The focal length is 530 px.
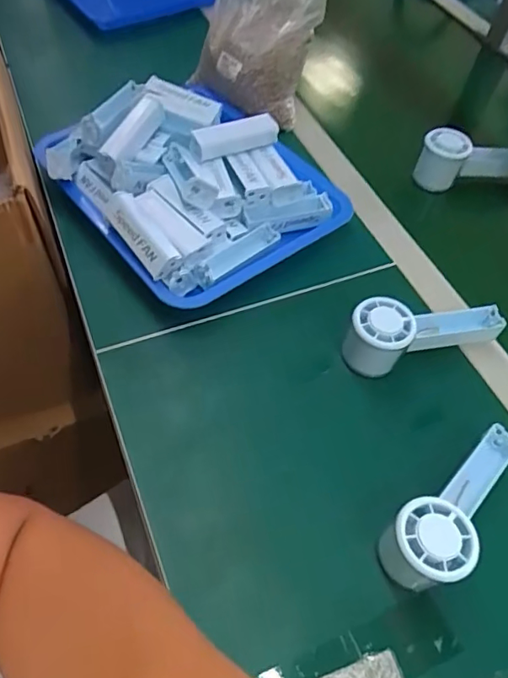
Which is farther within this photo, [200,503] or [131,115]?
[131,115]

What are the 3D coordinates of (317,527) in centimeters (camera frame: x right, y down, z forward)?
(5.2, 15.6, 44.2)

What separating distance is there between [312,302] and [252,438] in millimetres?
169

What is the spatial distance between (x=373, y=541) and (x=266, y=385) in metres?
0.163

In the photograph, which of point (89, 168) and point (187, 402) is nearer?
point (187, 402)

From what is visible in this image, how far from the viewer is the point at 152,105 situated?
23.67 inches

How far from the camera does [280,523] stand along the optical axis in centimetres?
44.5

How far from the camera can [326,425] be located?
1.623 feet

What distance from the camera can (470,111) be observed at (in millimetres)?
1066

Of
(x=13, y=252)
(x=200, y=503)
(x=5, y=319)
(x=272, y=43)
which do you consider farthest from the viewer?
(x=272, y=43)

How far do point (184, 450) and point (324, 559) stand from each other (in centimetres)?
14.8

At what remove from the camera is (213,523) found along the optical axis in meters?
0.443

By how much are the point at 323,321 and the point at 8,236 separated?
0.322 m

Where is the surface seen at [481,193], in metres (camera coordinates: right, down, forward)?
(0.307, -0.197, 0.737)

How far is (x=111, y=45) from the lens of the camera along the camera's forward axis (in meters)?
0.783

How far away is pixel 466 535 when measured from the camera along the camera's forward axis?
1.276ft

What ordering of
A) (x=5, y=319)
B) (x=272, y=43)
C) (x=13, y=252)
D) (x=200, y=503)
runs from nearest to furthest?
(x=200, y=503) < (x=13, y=252) < (x=5, y=319) < (x=272, y=43)

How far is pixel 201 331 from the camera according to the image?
536 millimetres

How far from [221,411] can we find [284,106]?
441 mm

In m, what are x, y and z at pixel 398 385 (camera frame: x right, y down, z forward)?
(0.139, 0.045, 0.521)

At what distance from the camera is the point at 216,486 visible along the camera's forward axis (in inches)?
18.02

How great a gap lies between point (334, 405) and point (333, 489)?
8.3 centimetres

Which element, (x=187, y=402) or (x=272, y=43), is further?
(x=272, y=43)
